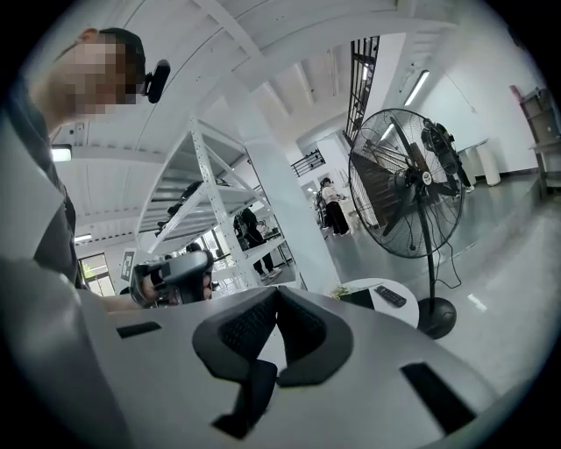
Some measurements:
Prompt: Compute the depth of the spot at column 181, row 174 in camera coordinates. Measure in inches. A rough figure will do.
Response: 36 in

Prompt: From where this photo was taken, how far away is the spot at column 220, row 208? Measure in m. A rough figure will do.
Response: 0.56 m

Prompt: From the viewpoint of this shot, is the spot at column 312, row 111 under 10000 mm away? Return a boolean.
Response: true

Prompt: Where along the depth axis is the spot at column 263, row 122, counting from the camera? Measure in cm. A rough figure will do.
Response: 92 cm

